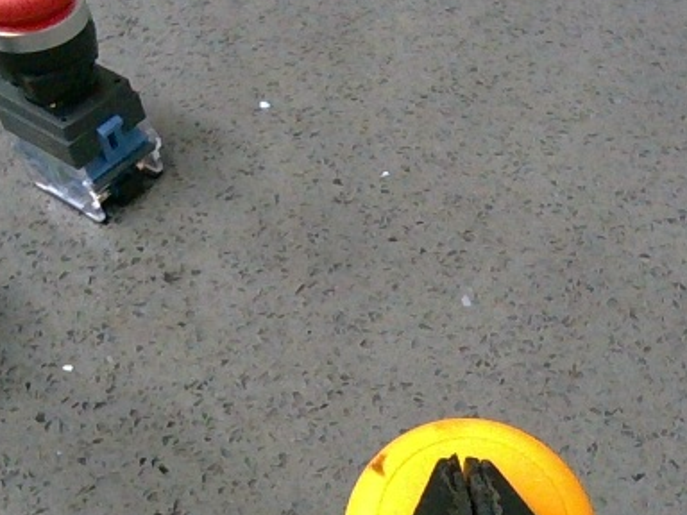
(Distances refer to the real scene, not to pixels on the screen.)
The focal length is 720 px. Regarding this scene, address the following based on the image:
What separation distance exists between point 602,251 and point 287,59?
0.478 feet

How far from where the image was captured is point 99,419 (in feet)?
0.64

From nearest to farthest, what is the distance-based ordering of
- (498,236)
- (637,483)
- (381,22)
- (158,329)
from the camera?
(637,483) → (158,329) → (498,236) → (381,22)

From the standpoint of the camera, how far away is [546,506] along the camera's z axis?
0.10 m

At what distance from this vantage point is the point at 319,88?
28.3 cm

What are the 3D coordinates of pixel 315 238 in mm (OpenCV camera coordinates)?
(-9, -6, 235)

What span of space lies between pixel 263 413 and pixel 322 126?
11.9 centimetres

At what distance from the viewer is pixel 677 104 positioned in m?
0.28

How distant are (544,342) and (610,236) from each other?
0.166 ft

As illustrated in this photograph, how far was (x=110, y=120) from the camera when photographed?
22.0 cm

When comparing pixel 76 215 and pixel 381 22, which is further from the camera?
pixel 381 22

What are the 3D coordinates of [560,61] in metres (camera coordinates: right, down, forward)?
(0.089, -0.080, 0.295)

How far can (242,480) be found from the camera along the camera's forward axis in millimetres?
184

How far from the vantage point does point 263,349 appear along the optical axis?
209mm

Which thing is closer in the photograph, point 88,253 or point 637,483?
point 637,483

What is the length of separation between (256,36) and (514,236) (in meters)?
0.14

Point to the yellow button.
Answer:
[399,503]

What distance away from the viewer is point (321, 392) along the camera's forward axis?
20.0cm
